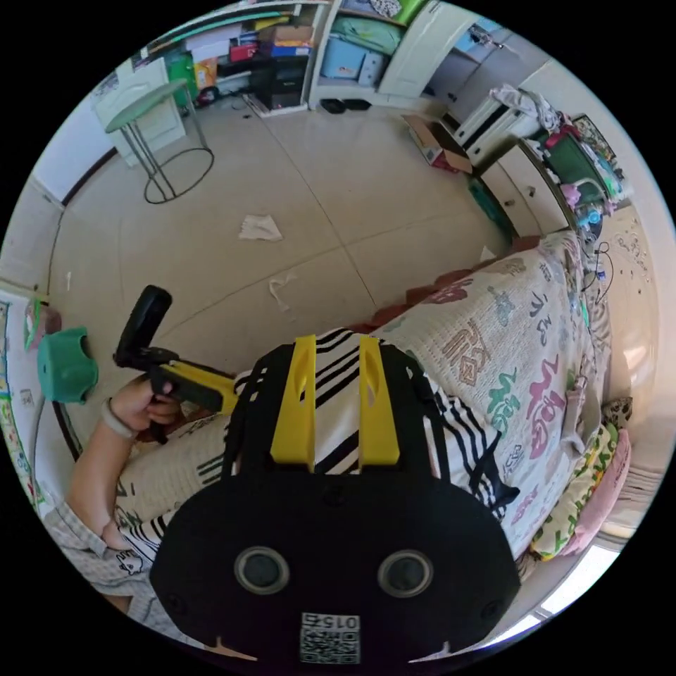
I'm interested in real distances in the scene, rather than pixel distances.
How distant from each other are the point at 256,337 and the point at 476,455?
2.134 ft

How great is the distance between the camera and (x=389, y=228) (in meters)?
0.734

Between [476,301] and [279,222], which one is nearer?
[476,301]

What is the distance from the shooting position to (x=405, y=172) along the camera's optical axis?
2.520ft

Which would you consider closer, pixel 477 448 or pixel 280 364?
pixel 280 364

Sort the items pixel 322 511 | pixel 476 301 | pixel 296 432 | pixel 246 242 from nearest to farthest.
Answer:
1. pixel 322 511
2. pixel 296 432
3. pixel 476 301
4. pixel 246 242

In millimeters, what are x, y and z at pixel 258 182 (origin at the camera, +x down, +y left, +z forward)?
(-651, 316, 622)

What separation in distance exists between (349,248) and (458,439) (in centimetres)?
69.2

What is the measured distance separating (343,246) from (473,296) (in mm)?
540

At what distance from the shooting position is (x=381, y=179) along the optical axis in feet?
2.417

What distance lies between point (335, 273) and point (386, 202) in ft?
1.441

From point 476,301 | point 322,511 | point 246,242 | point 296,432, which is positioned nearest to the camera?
point 322,511

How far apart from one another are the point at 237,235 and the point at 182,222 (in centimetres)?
26.8

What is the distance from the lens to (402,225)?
0.748m

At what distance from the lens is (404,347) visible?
25.2 cm

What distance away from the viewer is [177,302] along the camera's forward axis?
565mm

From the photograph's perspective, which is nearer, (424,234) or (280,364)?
(280,364)

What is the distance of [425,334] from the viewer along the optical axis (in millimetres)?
253

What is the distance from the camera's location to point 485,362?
229mm

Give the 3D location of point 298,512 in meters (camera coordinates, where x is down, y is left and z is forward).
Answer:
(0.044, 0.010, 0.040)

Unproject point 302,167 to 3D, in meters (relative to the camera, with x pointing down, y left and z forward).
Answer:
(-0.757, 0.146, 0.661)

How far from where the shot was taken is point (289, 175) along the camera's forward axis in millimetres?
649

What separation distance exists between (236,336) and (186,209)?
1.931 ft
